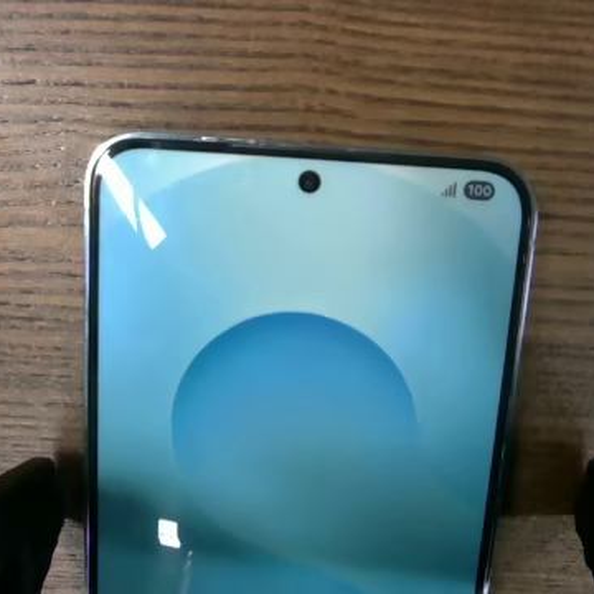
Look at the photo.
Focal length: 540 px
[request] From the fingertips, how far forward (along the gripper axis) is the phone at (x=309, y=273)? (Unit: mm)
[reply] ~10 mm.
